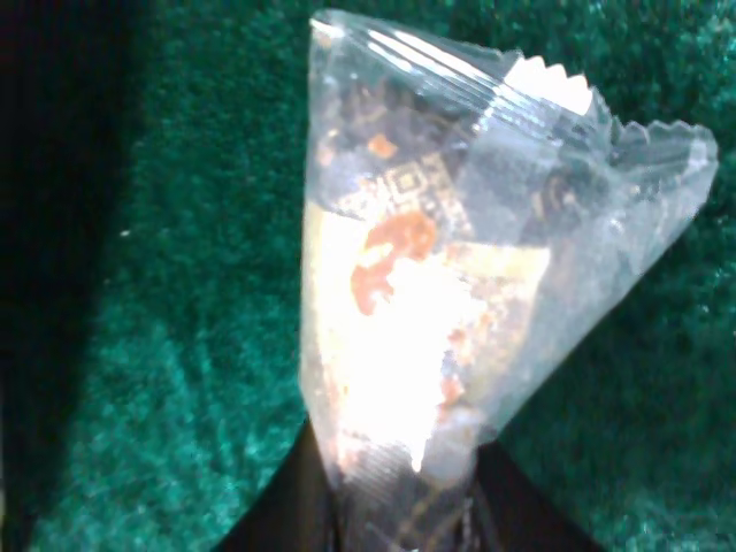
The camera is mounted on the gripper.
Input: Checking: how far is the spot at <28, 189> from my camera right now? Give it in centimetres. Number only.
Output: 14.3
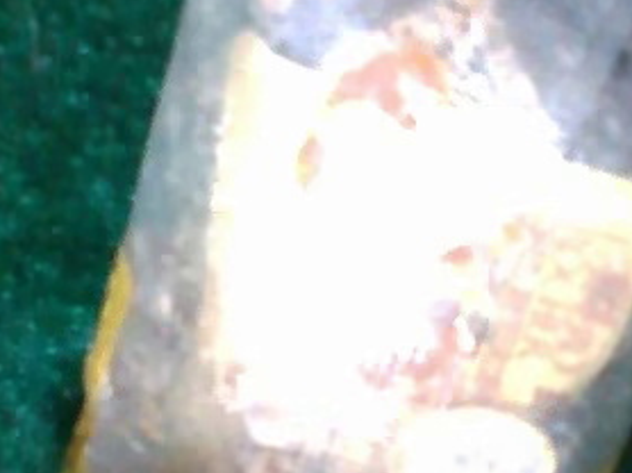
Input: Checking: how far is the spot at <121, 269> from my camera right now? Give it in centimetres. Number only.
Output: 11.7
